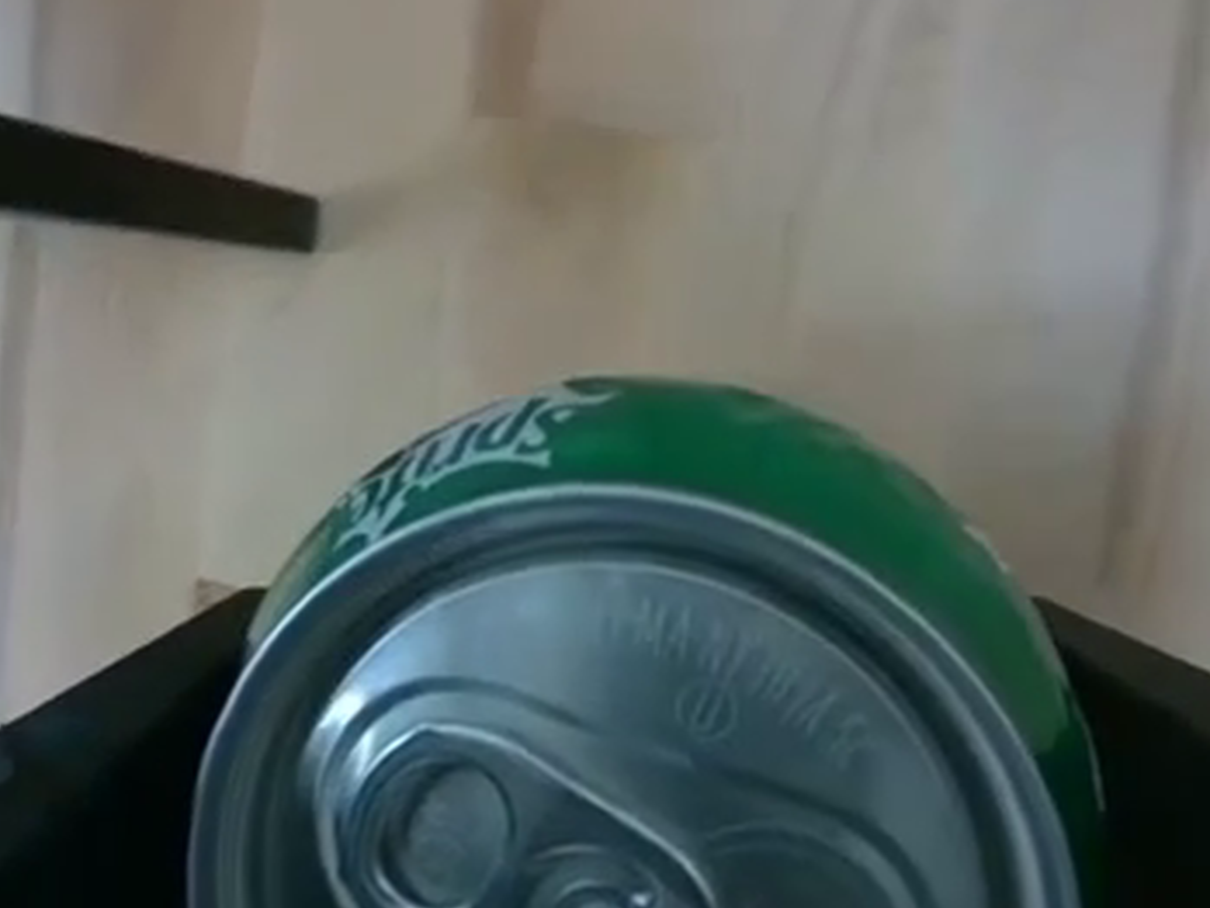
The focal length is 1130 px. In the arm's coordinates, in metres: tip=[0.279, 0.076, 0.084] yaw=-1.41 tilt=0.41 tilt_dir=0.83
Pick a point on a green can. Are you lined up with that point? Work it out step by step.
Green can: at (650, 750)
Spot straight below the gripper: (640, 642)
Offset right in the picture ≈ 0.007 m
Offset up in the picture ≈ 0.000 m
Picture right, in the arm's axes = (cos(yaw), sin(yaw)) = (cos(-1.41), sin(-1.41)) = (0.160, -0.987)
Picture up, in the arm's axes = (-sin(yaw), cos(yaw)) = (0.987, 0.160)
Move = offset right · picture right + offset up · picture up = 0.007 · (0.160, -0.987) + 0.000 · (0.987, 0.160) = (0.001, -0.007) m
New position = tip + move = (0.279, 0.076) + (0.001, -0.007) = (0.280, 0.069) m
Length of the move = √(0.001² + (-0.007)²) = 0.007 m
Lined up (within 0.02 m)? 0.007 < 0.02, so yes
